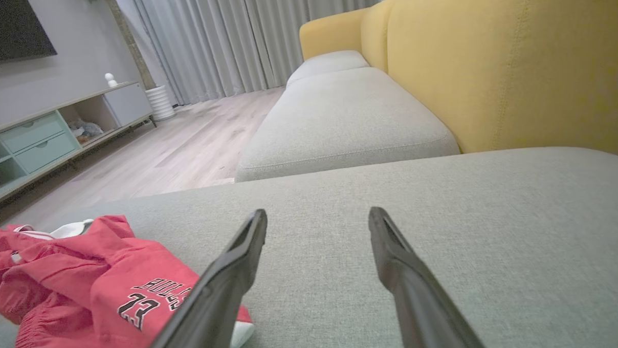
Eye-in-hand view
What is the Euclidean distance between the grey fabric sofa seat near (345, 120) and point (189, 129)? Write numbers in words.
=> Two hundred twenty-five centimetres
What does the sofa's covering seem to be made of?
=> Woven fabric.
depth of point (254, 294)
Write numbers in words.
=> Twenty-four centimetres
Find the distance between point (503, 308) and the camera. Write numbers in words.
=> Eighteen centimetres
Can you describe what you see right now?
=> I see my two gripper fingers over a sofa with a grey seat and yellow back, with a red garment lying on it and a low cabinet and grey curtains in the background.
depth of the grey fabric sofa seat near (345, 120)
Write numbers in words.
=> Seventy centimetres
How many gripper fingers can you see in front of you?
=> Two.
